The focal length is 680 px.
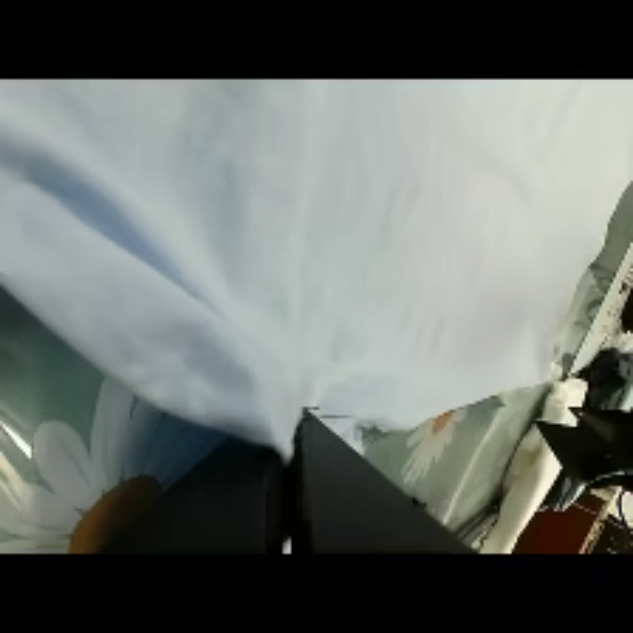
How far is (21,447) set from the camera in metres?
0.171

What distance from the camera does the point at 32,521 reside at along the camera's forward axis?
18.4cm

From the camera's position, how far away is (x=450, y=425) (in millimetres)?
506

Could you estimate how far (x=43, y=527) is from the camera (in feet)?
0.617

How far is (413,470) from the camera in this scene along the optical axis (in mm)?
477
